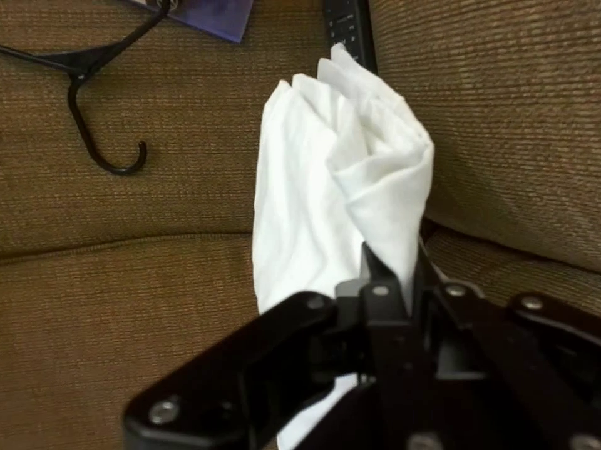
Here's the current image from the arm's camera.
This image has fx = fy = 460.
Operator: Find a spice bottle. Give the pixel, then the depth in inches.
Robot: I can't tell, because I don't see any spice bottle.
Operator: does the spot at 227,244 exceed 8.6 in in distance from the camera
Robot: yes
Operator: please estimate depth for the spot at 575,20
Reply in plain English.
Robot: The camera is 8.2 in from the spot at 575,20.
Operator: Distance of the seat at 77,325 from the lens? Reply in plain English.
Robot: Maybe 18.7 in.
